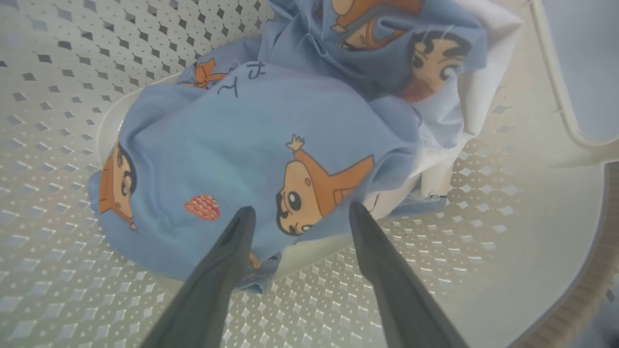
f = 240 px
what's the gap in depth from the spot at pixel (559, 255) to the spot at pixel (468, 180)
[A] 18.6 cm
[B] 11.0 cm
[C] 6.5 cm
[C] 6.5 cm
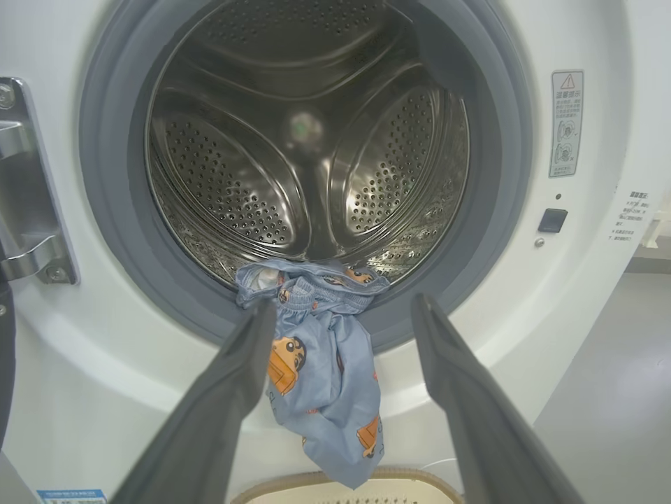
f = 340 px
what's the gap in depth from the spot at pixel (144, 179) to the spot at pixel (374, 320)
[A] 4.8 cm
[B] 2.8 cm
[C] 8.2 cm
[C] 8.2 cm
